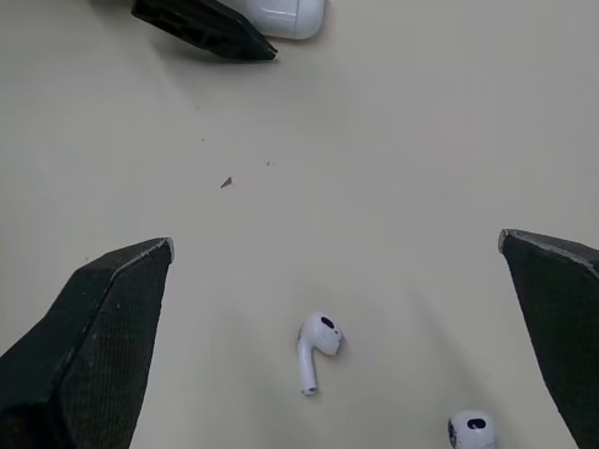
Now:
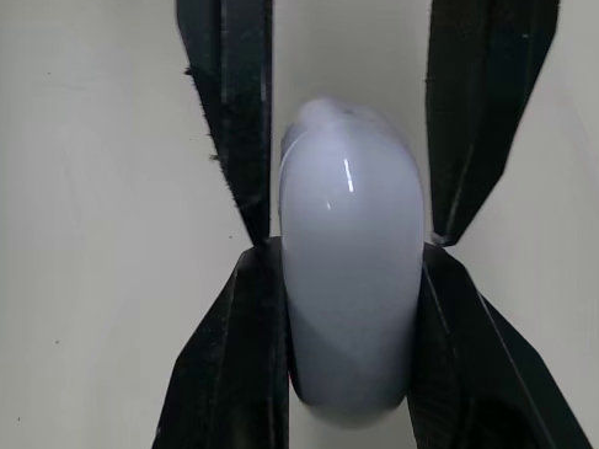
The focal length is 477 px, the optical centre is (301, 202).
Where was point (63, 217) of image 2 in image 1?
[72, 172]
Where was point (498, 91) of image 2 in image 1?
moved
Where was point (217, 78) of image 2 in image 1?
moved
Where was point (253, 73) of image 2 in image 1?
moved
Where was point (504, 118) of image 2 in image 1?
on the gripper
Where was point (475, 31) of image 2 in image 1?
on the gripper
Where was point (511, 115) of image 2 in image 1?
on the gripper
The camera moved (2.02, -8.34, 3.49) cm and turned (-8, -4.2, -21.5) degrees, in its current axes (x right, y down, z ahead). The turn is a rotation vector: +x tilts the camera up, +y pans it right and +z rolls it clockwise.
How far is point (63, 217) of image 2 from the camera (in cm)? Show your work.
In image 1: (72, 172)
Lens distortion: small
With the camera's turn undone = (72, 172) rotated by (8, 4.2, 21.5) degrees = (146, 31)
Shift in y = 31 - 217 = -186 px
Pixels from centre = 31 - 202 = -171 px
Depth = (focal length * move down - pixels from centre * move ahead) / shift = (477 * (-8.34) - (-171) * 3.49) / (-186) = (-3978.18 - (-596.79)) / (-186) = -3381.39 / (-186) = 18.2 cm
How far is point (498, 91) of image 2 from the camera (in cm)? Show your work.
In image 1: it moved, so can't triangulate
Depth ≈ 7.4 cm
